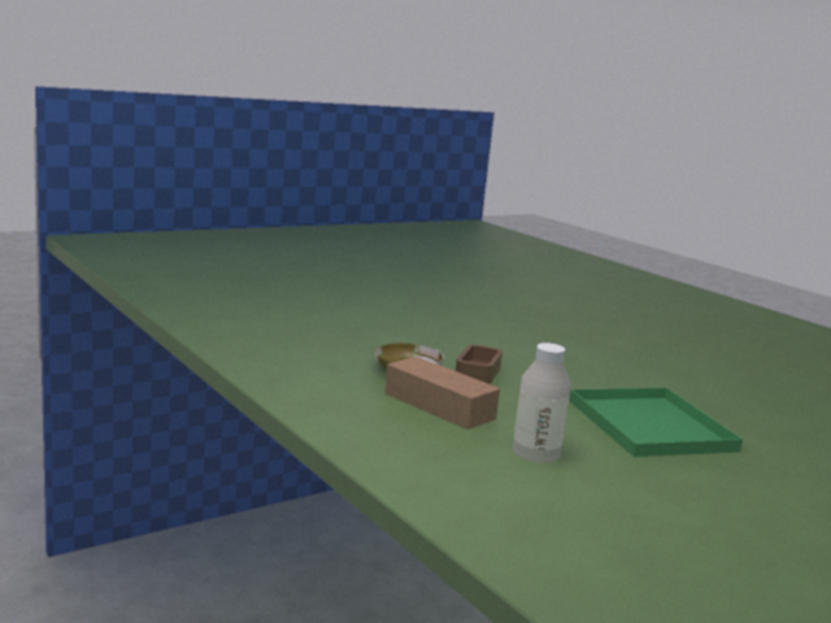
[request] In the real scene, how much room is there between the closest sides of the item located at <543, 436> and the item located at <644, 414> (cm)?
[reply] 8.4 centimeters
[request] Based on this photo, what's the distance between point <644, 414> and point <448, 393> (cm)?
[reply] 27.1 centimeters
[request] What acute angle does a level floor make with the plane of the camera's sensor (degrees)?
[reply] 74 deg
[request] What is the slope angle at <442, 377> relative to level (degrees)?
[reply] 1 deg
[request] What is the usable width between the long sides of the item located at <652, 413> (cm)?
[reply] 14.1 centimeters
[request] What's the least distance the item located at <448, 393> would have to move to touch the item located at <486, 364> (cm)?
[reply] 6.7 centimeters
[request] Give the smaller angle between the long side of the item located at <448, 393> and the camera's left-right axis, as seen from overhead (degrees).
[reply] 43 deg
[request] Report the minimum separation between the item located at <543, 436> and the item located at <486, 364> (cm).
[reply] 18.1 centimeters
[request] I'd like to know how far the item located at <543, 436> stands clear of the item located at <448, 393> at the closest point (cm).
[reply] 5.9 centimeters
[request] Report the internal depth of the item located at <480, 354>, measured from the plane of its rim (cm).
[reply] 2.1 centimeters
